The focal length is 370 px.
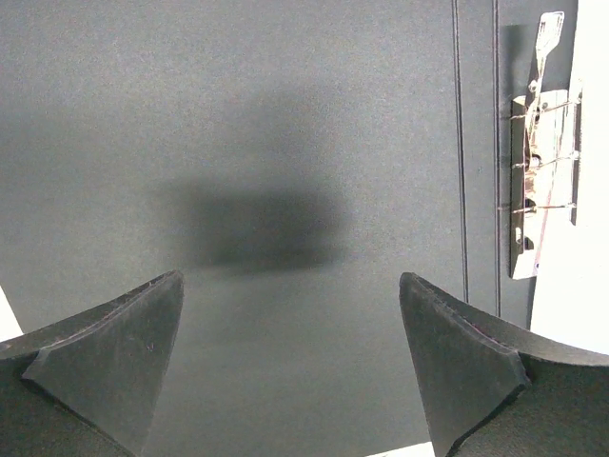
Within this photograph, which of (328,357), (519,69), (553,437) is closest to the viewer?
(553,437)

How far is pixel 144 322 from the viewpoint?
113mm

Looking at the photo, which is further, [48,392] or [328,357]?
[328,357]

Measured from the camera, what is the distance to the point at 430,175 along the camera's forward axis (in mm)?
190

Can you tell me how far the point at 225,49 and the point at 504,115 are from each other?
5.45 inches

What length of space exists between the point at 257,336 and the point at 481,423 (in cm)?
14.2

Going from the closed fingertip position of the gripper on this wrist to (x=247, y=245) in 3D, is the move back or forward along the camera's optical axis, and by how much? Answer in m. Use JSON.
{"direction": "forward", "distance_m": 0.040}

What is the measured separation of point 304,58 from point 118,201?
10.9cm

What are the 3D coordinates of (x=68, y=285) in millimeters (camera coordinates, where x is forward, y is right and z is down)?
(184, -119, 26)

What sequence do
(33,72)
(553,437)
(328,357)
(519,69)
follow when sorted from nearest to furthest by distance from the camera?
(553,437) < (33,72) < (519,69) < (328,357)

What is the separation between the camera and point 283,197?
7.25 inches

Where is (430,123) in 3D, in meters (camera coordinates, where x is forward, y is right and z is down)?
(0.182, 0.060, -0.054)

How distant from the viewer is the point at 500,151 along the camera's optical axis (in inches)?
7.50

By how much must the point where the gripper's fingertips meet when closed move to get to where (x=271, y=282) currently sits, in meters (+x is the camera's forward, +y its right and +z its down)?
(0.047, -0.012, 0.007)

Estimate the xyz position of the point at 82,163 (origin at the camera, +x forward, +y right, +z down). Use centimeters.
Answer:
(16.8, -10.3, -3.2)

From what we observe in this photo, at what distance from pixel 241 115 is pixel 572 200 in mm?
182

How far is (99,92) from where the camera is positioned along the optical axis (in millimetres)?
161

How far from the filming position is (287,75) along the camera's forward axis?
0.168 m

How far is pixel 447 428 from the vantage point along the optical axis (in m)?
0.099

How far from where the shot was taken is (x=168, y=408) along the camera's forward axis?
0.212 metres

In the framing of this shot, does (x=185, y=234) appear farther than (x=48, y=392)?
Yes

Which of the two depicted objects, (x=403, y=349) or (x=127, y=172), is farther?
(x=403, y=349)

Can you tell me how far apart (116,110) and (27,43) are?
0.041 m

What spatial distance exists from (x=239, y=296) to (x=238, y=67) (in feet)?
0.367

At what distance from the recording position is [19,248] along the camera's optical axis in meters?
0.176

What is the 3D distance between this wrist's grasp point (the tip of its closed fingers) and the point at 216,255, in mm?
56

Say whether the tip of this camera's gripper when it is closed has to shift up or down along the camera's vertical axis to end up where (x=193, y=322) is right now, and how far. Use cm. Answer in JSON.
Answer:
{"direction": "down", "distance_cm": 2.9}
